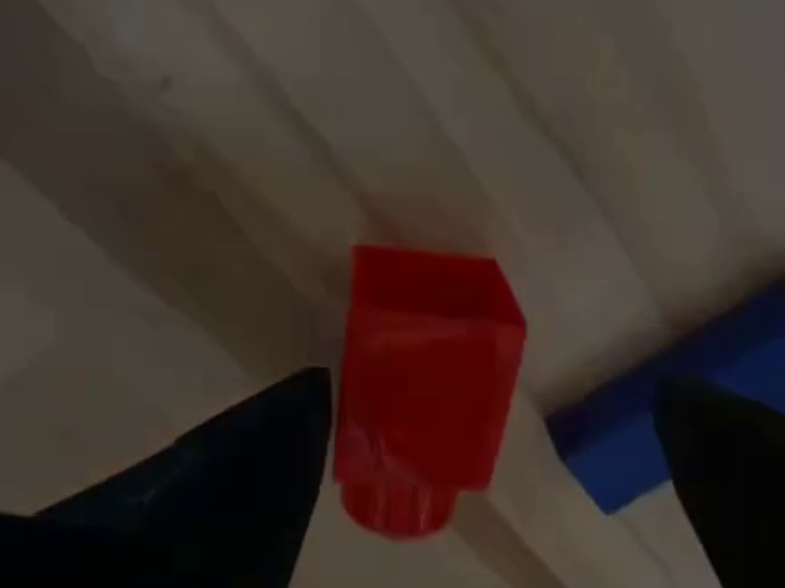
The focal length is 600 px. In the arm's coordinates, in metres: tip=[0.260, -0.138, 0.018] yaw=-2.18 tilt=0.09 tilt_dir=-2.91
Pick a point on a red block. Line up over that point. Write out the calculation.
Red block: pixel (434, 316)
Where the gripper would land: (502, 393)
Offset right in the image ≈ -0.012 m
Offset up in the image ≈ 0.016 m
Image right, in the arm's axes = (cos(yaw), sin(yaw)) = (cos(-2.18), sin(-2.18)) = (-0.572, -0.820)
Image up, in the arm's axes = (-sin(yaw), cos(yaw)) = (0.820, -0.572)
Move = offset right × image right + offset up × image up = -0.012 × (-0.572, -0.820) + 0.016 × (0.820, -0.572) = (0.020, 0.001) m
New position = tip + move = (0.260, -0.138) + (0.020, 0.001) = (0.280, -0.137) m
Length of the move = √(0.020² + 0.001²) = 0.02002 m
Lined up before moving (within 0.02 m)? 0.02002 ≥ 0.02, so no
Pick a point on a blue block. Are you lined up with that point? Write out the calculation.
Blue block: pixel (782, 348)
Where the gripper would land: (502, 393)
Offset right in the image ≈ 0.069 m
Offset up in the image ≈ -0.006 m (as if seen from straight overhead; perspective puts the point's pixel above the landing spot)
Image right, in the arm's axes = (cos(yaw), sin(yaw)) = (cos(-2.18), sin(-2.18)) = (-0.572, -0.820)
Image up, in the arm's axes = (-sin(yaw), cos(yaw)) = (0.820, -0.572)
Move = offset right × image right + offset up × image up = 0.069 × (-0.572, -0.820) + (-0.006) × (0.820, -0.572) = (-0.044, -0.053) m
New position = tip + move = (0.260, -0.138) + (-0.044, -0.053) = (0.216, -0.191) m
Length of the move = √((-0.044)² + (-0.053)²) = 0.069 m
Lined up (within 0.02 m)? 0.069 ≥ 0.02, so no
